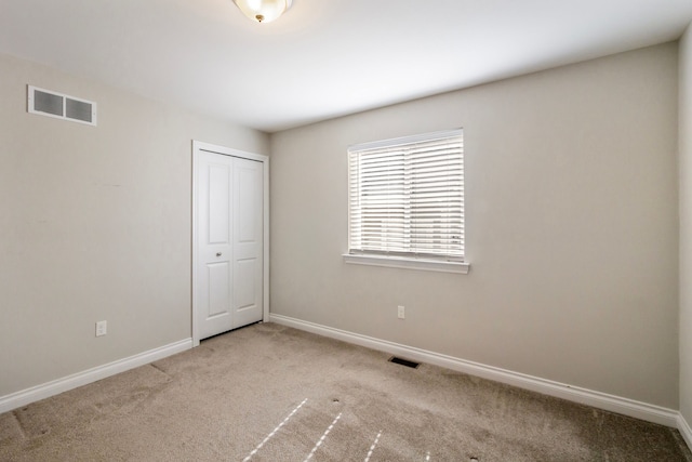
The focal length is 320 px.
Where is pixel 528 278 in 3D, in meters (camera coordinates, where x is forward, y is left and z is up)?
(2.48, -1.42, -0.37)

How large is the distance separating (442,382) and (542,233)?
1.42 metres

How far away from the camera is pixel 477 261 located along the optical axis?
2699 millimetres

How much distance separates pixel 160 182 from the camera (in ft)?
10.1

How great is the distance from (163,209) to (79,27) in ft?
5.21

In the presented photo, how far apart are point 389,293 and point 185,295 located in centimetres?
212

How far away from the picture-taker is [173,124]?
10.4 feet

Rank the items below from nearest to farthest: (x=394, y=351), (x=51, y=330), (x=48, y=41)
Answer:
(x=48, y=41), (x=51, y=330), (x=394, y=351)

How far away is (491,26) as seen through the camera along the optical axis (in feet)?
6.19

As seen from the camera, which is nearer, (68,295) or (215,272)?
(68,295)

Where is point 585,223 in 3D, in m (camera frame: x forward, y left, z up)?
(2.26, -1.70, 0.05)

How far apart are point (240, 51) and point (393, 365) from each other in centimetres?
281

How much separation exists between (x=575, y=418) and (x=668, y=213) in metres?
1.46

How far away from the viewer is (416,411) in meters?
2.19

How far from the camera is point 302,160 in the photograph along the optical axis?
151 inches

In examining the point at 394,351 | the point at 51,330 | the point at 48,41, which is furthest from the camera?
the point at 394,351

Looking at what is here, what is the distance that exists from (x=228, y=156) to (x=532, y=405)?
373 centimetres

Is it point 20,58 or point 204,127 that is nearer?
point 20,58

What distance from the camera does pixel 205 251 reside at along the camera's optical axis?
350 centimetres

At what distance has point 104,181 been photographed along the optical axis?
270 centimetres

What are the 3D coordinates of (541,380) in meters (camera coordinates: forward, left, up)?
(2.43, -1.50, -1.14)

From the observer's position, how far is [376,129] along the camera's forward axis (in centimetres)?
325

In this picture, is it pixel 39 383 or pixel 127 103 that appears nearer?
pixel 39 383
